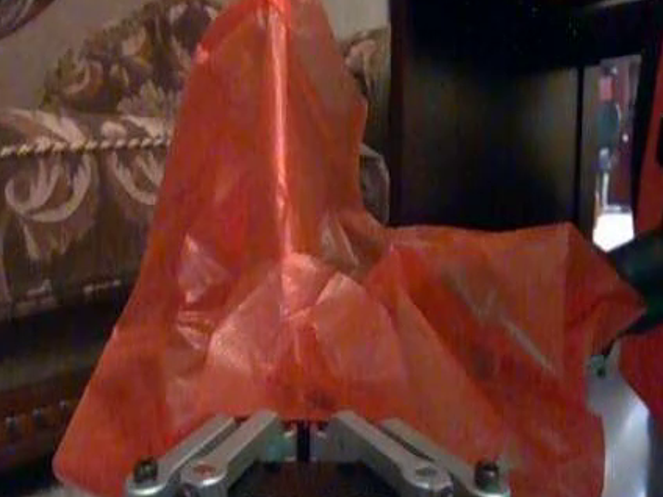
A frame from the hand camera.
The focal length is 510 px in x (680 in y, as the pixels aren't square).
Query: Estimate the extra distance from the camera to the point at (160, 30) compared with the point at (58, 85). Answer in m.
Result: Approximately 0.27 meters
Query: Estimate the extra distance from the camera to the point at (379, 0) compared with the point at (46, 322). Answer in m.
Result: Approximately 1.88 meters
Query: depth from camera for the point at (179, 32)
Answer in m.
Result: Approximately 1.64 meters
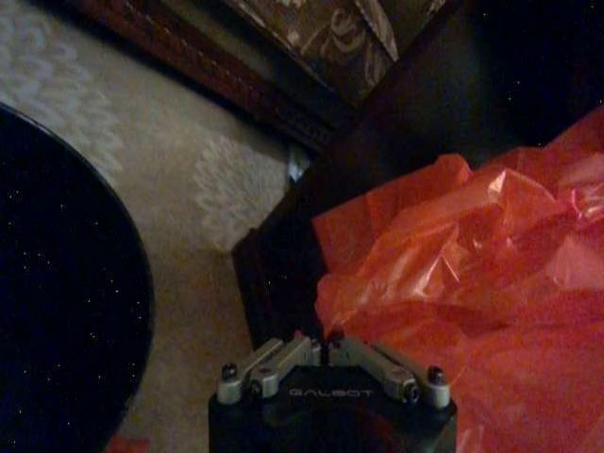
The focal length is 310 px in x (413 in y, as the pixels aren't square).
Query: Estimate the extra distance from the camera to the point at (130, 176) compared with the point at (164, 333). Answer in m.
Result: Approximately 0.09 meters
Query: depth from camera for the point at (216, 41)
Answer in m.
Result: Approximately 0.74 meters
